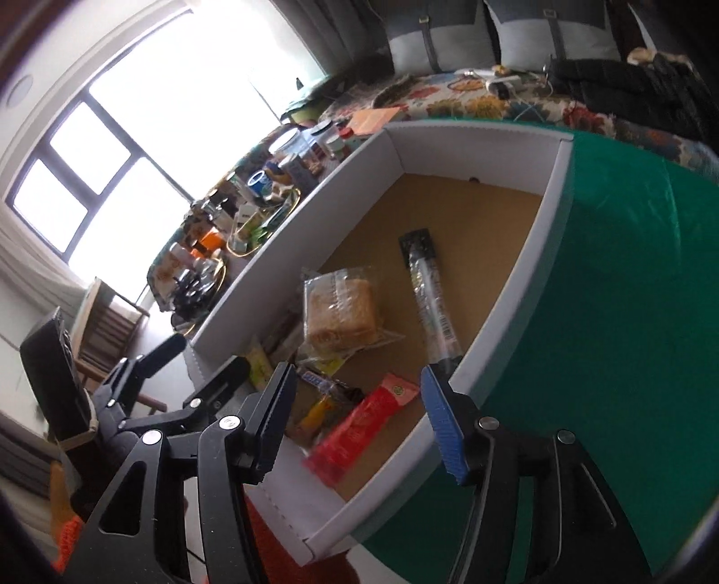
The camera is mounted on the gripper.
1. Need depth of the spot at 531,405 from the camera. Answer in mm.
199 mm
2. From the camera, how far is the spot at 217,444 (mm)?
63 mm
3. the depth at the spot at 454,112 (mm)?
710 mm
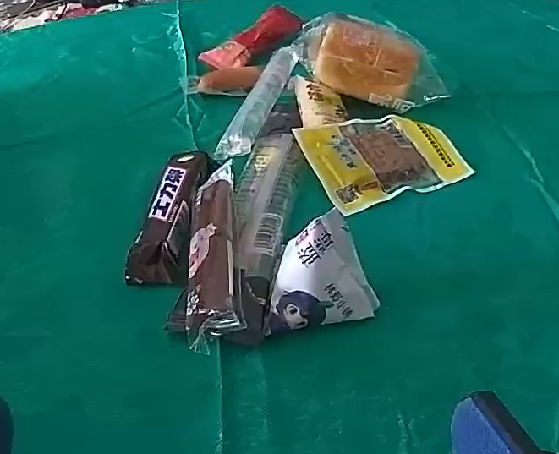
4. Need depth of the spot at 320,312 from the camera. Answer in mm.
232 mm
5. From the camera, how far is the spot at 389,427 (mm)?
200 mm
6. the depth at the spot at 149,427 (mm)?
200 mm
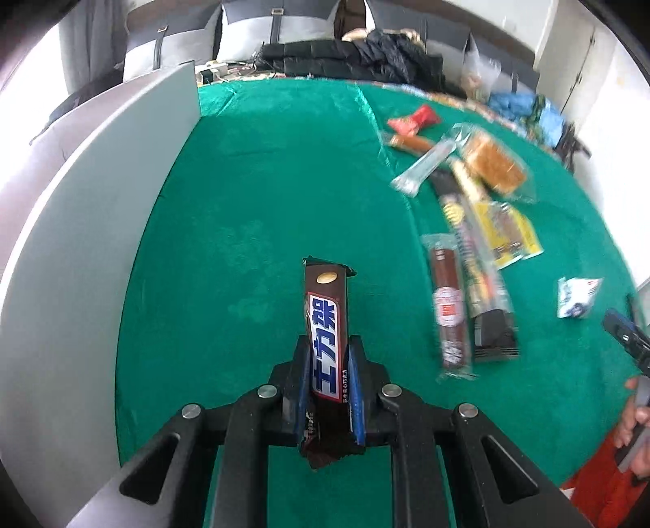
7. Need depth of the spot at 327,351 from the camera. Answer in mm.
103 mm
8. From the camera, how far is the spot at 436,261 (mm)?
175 mm
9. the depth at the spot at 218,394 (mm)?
124 mm
